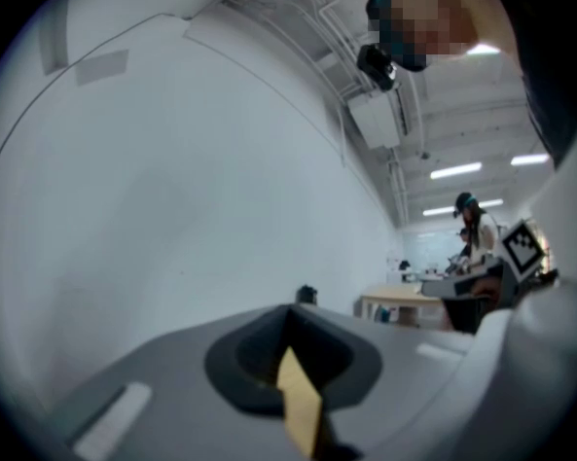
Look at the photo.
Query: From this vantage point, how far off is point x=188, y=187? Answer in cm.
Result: approx. 38.8 cm
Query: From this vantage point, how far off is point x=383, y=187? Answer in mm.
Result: approx. 3717 mm
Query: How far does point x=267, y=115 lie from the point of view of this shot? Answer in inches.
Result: approx. 26.8 in
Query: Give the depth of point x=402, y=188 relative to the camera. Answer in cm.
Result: approx. 282.0 cm
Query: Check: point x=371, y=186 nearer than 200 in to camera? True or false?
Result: true
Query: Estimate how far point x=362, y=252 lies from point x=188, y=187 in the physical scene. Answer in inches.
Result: approx. 63.2 in
